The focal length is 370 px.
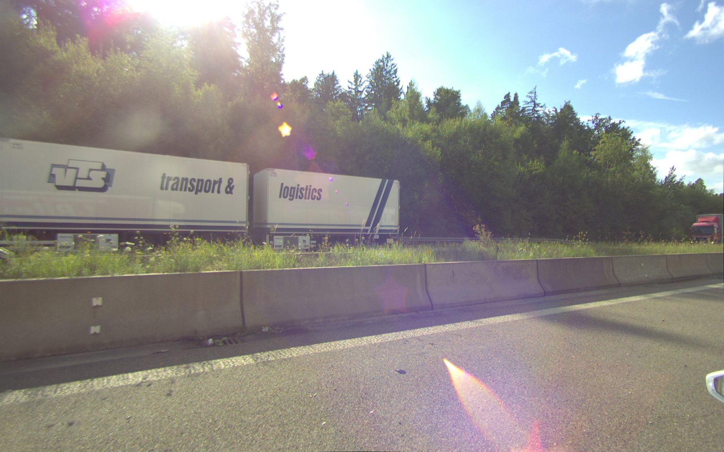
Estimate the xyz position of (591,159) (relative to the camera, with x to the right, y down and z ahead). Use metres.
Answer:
(32.38, -9.47, 53.14)

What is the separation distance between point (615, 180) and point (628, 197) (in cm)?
618

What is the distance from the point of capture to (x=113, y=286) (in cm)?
468

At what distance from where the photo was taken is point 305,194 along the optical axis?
1799 cm

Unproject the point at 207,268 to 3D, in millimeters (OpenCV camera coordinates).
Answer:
(-2398, 588, 5665)

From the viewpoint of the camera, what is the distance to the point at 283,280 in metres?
5.88

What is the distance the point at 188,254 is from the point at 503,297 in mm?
6373

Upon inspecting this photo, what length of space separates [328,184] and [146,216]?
806 cm

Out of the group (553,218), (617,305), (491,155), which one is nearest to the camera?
(617,305)

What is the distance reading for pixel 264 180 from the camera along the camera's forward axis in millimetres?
16979

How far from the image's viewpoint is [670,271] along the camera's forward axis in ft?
41.6

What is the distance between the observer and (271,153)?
26.9 metres

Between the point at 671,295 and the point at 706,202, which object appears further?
the point at 706,202

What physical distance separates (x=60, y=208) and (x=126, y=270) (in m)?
11.4

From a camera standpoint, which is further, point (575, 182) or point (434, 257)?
point (575, 182)

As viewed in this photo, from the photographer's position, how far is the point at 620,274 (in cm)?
1104

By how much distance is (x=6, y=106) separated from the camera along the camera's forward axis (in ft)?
66.1

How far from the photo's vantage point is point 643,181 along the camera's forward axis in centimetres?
5425

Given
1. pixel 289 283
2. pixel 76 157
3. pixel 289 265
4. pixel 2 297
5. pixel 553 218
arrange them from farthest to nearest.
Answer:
pixel 553 218
pixel 76 157
pixel 289 265
pixel 289 283
pixel 2 297

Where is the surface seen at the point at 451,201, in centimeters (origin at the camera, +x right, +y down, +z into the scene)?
(863, -259, 3713)

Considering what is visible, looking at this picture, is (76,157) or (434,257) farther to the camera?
(76,157)

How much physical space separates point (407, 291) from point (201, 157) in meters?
20.8

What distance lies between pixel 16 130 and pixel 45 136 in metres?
1.62
